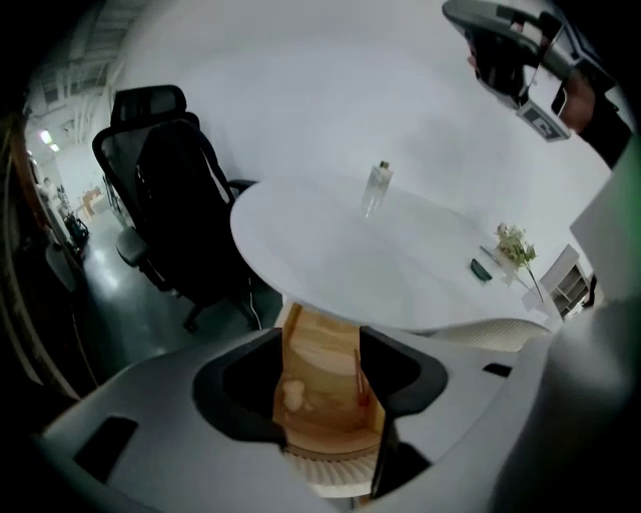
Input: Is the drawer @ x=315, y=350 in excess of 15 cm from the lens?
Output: Yes
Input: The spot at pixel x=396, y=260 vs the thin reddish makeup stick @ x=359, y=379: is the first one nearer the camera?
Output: Yes
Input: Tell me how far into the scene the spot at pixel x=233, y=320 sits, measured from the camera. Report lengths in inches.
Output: 35.1
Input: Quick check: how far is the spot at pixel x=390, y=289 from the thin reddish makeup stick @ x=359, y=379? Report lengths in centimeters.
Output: 25.6
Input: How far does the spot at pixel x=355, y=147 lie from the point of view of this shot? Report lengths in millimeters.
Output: 513
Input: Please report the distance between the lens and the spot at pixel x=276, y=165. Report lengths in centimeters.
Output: 64.9
